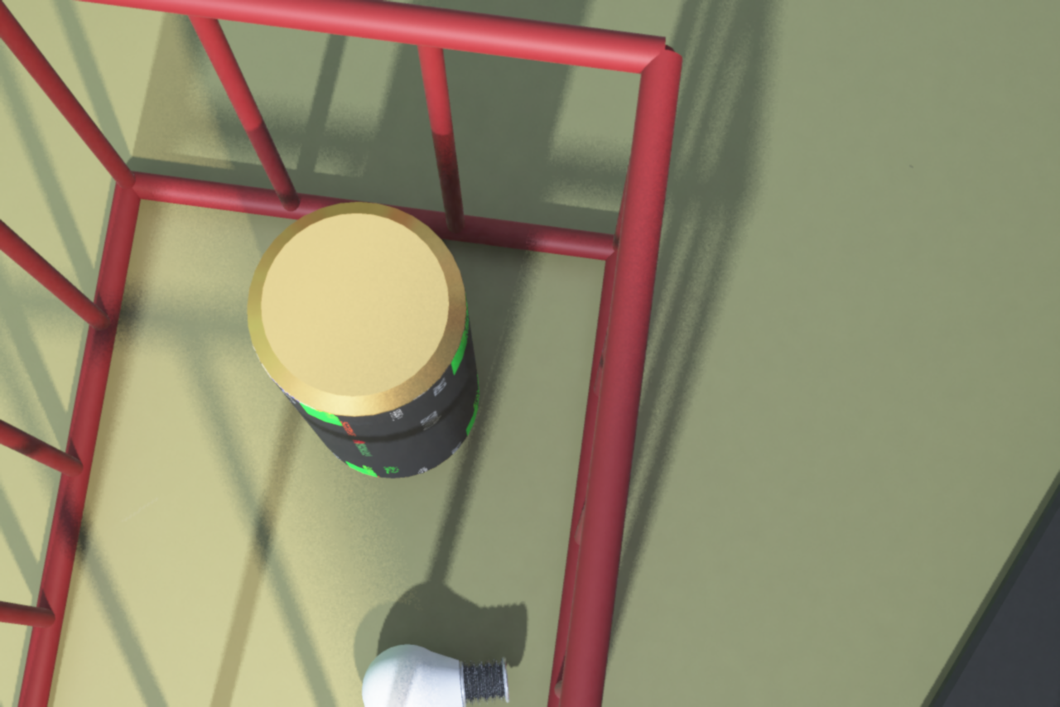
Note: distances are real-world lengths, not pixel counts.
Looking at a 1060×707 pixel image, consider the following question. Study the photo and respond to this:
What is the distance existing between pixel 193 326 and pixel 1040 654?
280mm

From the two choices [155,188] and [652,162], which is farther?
[155,188]

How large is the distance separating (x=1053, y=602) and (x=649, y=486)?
12.7cm

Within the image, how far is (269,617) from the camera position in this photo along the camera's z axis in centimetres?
53.8

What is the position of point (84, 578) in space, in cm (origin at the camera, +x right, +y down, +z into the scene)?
(-13.7, 6.9, 54.0)

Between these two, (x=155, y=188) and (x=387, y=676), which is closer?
(x=387, y=676)

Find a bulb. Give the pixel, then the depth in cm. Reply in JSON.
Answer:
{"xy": [430, 680], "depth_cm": 51.1}

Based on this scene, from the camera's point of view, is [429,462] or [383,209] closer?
[383,209]

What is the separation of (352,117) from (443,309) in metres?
0.167

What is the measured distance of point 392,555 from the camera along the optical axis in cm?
54.2

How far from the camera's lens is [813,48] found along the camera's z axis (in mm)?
573

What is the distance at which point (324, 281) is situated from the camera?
42.0 centimetres

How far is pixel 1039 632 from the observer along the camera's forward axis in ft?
1.732

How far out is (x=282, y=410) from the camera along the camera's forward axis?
55.0cm

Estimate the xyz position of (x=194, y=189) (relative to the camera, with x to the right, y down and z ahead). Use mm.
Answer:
(-106, -52, 553)

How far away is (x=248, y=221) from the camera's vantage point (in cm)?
56.2

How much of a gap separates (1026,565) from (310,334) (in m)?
0.243

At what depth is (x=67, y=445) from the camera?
0.539 m
